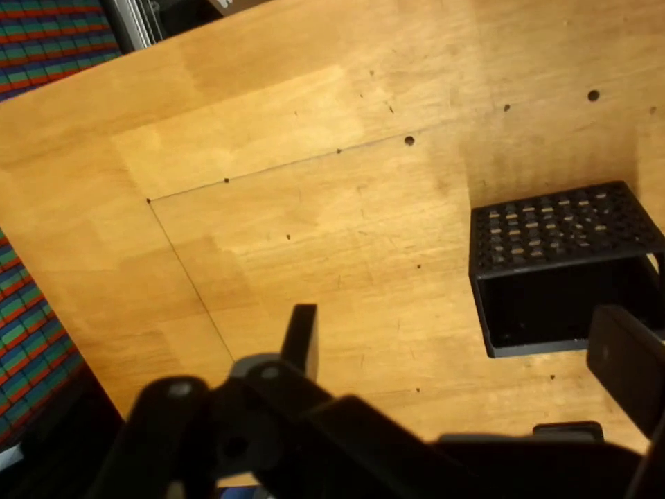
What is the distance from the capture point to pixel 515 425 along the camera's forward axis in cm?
59.4

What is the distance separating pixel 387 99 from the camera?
460mm

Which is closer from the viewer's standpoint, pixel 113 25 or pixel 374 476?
pixel 374 476

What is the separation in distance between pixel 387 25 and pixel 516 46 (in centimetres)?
10.9

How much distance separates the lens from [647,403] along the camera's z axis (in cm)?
12.5

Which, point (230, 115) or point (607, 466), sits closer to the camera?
point (607, 466)

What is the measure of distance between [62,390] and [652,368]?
1057mm

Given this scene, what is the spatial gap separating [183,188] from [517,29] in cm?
36.4

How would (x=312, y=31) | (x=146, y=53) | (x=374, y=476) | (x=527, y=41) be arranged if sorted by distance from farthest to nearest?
(x=146, y=53) → (x=312, y=31) → (x=527, y=41) → (x=374, y=476)

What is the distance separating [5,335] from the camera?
91.6 centimetres

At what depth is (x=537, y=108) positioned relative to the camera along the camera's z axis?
43.1 centimetres

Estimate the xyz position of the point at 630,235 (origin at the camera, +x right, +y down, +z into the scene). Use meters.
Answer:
(0.212, -0.010, 0.350)

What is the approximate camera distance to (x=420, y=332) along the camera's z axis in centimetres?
56.7

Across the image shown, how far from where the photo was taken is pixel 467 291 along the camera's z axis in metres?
0.529

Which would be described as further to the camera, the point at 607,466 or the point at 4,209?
the point at 4,209

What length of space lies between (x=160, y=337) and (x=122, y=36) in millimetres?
923

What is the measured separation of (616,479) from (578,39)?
0.408 m

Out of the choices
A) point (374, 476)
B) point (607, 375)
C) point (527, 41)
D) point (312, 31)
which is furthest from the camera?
point (312, 31)

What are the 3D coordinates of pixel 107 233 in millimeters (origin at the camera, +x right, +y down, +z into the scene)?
(-265, -19, 615)

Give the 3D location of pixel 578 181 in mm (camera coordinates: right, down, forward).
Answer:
(223, -62, 449)

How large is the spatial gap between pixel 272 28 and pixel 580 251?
12.67 inches

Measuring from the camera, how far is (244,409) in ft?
0.366

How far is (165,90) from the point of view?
51.4 centimetres
